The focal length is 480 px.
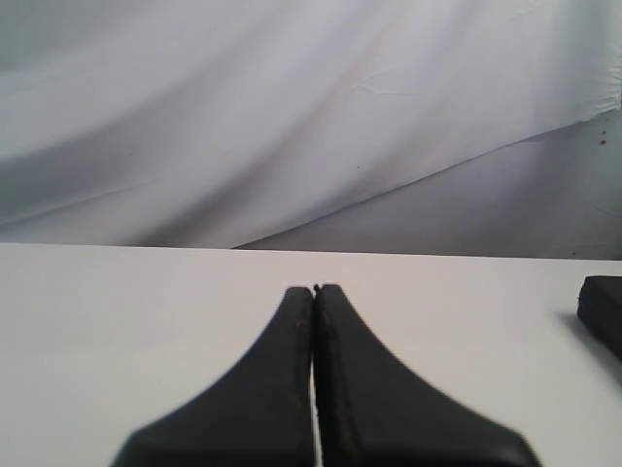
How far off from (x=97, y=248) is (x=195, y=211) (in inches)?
9.59

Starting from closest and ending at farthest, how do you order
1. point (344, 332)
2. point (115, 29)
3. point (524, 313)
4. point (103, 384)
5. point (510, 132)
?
point (344, 332) < point (103, 384) < point (524, 313) < point (115, 29) < point (510, 132)

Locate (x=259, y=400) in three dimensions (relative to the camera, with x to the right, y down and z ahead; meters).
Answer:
(-0.007, 0.026, 0.067)

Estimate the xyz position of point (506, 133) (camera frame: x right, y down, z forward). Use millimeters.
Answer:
(387, -153, 944)

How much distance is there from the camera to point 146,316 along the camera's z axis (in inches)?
21.24

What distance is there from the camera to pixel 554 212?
101.8cm

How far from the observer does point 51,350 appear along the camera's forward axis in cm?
47.5

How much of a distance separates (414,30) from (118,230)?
659 millimetres

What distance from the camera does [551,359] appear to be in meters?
0.496

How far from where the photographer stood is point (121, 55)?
81.5cm

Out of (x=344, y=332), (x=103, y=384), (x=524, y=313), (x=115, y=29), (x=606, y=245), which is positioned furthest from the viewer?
(x=606, y=245)

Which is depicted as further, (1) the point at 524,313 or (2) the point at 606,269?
(2) the point at 606,269

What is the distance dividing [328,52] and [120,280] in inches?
20.27

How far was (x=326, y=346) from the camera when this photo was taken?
0.296 feet

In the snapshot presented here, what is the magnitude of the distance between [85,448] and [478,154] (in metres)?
0.829

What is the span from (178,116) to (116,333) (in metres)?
0.453

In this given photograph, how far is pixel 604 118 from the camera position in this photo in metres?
0.944

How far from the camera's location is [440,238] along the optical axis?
101.9 centimetres

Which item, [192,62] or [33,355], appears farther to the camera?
[192,62]

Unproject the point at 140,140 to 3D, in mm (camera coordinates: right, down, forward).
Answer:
(-302, -127, 859)

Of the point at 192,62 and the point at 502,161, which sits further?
the point at 502,161

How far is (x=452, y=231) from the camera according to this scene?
3.331 ft

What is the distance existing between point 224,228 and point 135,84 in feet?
0.997
